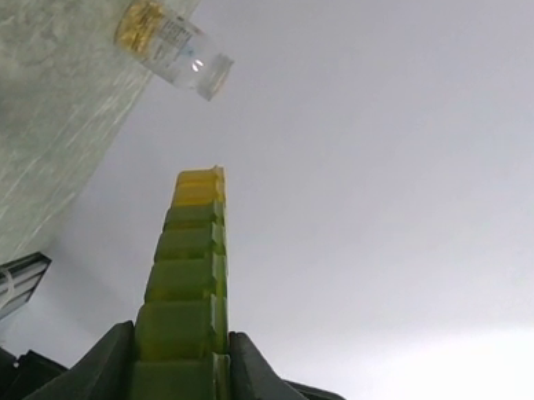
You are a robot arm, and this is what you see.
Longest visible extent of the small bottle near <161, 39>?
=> 0.097 m
